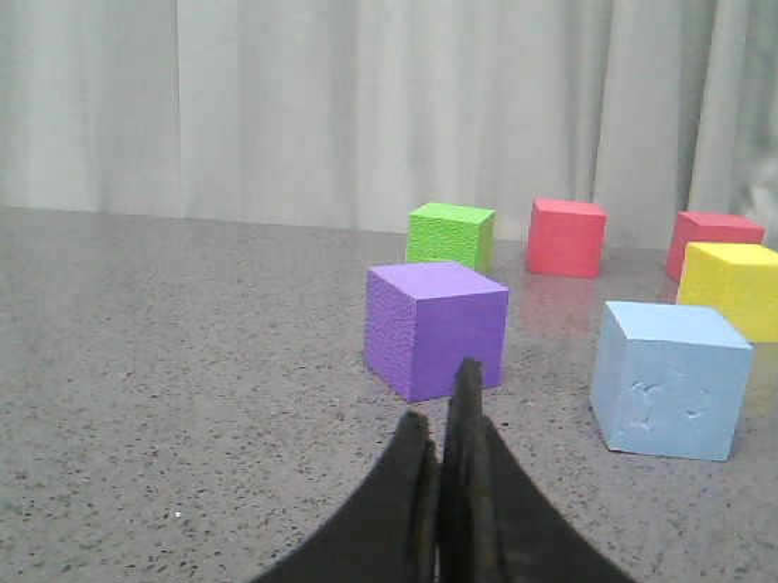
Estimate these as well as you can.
Does the purple cube at pixel column 434, row 314 fit in 0.03 m of space side to side? Write 1 for yes and 0 for no. -> 0
Depth to the purple cube at pixel column 434, row 314, please. Give it in m. -> 0.361 m
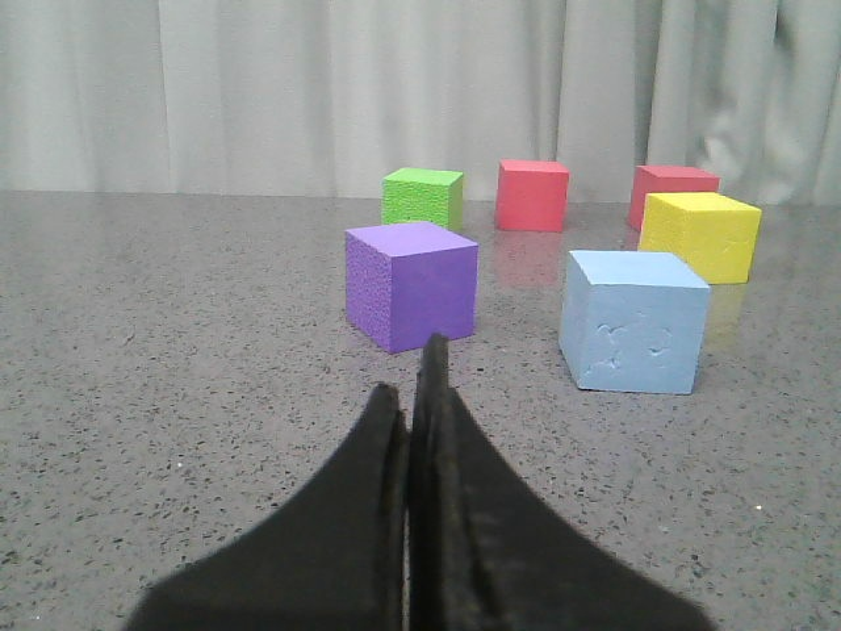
Depth to the purple cube at pixel column 413, row 272, please. Give it in m. -> 0.360 m
